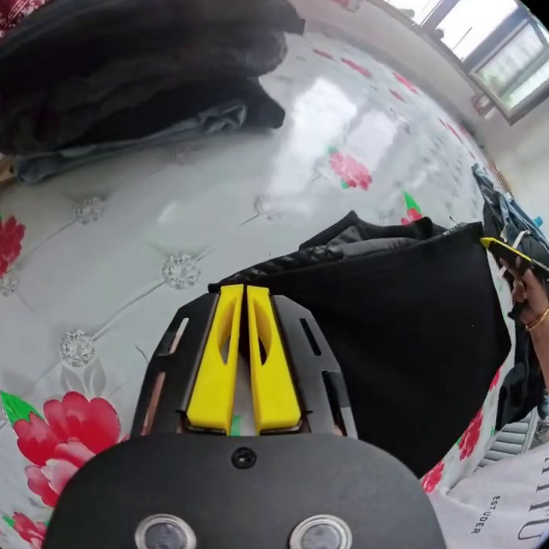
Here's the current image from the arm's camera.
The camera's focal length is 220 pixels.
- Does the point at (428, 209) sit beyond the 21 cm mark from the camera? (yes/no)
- Yes.
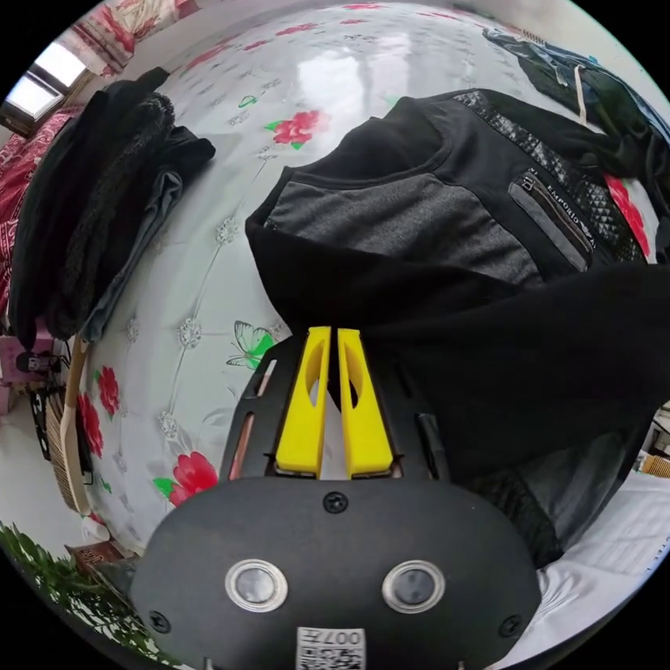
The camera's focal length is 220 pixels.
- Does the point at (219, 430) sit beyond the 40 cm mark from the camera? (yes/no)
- No.
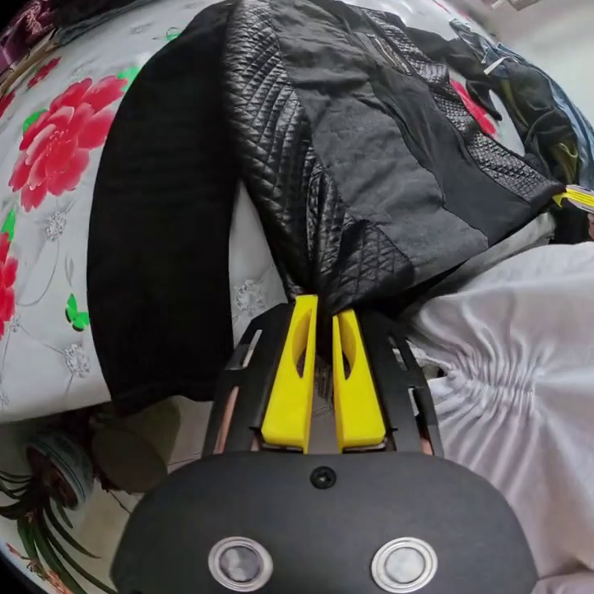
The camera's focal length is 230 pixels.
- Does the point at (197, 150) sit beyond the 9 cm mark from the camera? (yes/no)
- Yes.
